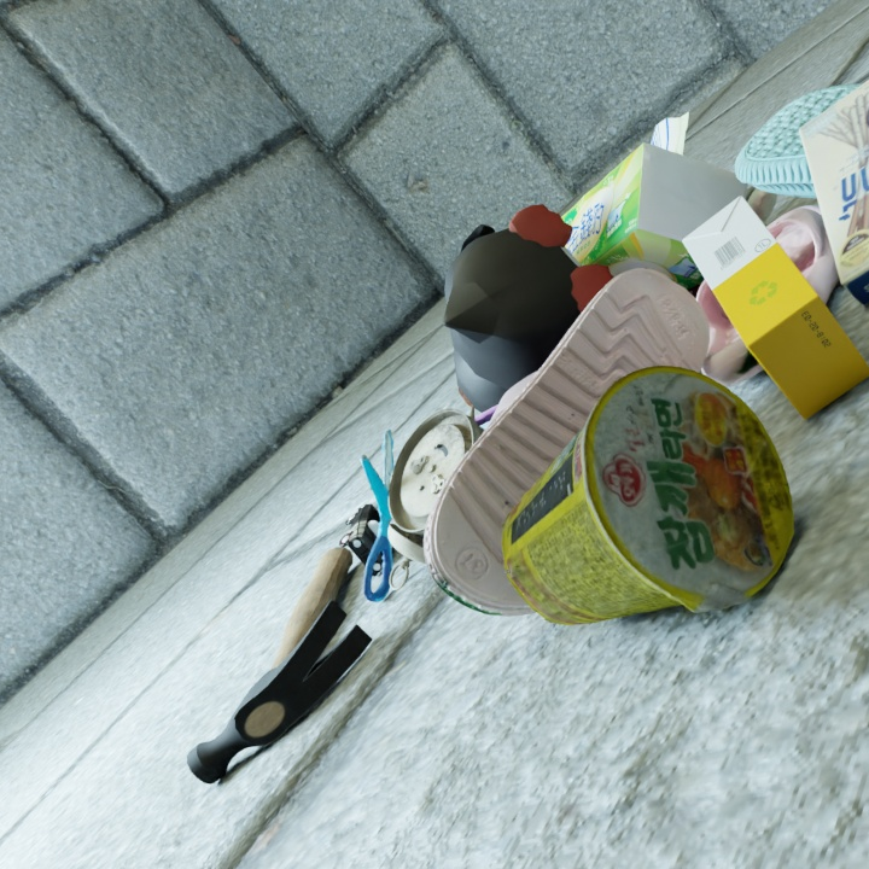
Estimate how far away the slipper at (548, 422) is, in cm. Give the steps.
Edge pixels: (674, 282), (451, 597)
True size parallel to the image plane ≈ 21.4 cm
Size in the image = √((674 − 451)² + (597 − 282)²) = 386 px
Focal length ≈ 1110 px
Distance = focal length × true size / size in the image = 1110 × 21.4 / 386 = 61.5 cm
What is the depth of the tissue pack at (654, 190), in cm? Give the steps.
Edge pixels: (564, 250), (685, 136)
True size parallel to the image plane ≈ 14.3 cm
Size in the image = √((685 − 564)² + (250 − 136)²) = 166 px
Distance = focal length × true size / size in the image = 1110 × 14.3 / 166 = 95.6 cm
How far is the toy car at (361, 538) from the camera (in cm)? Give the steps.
Edge pixels: (373, 504), (352, 554)
True size parallel to the image plane ≈ 4.7 cm
Size in the image = √((373 − 352)² + (554 − 504)²) = 54 px
Distance = focal length × true size / size in the image = 1110 × 4.7 / 54 = 96.6 cm
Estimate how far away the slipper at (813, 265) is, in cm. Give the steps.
Edge pixels: (705, 369), (832, 256)
True size parallel to the image plane ≈ 11.0 cm
Size in the image = √((832 − 705)² + (369 − 256)²) = 170 px
Distance = focal length × true size / size in the image = 1110 × 11.0 / 170 = 71.8 cm
